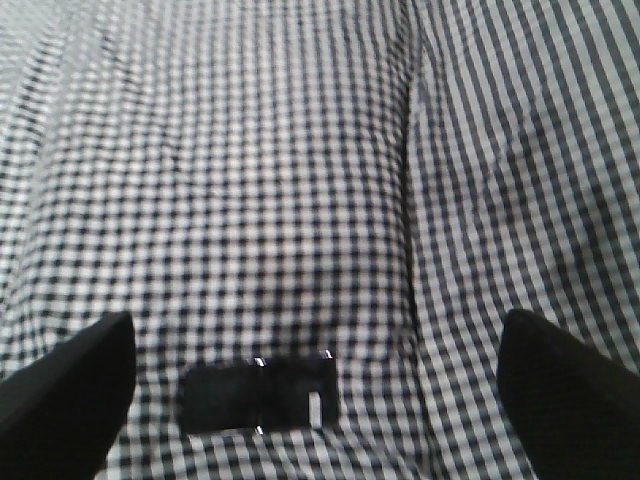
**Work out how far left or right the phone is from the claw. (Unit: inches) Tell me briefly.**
Around 2.4 inches to the left.

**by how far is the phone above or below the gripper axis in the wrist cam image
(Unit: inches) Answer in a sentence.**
I'd say 11.1 inches down.

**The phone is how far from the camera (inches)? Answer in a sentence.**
The depth is 20.3 inches.

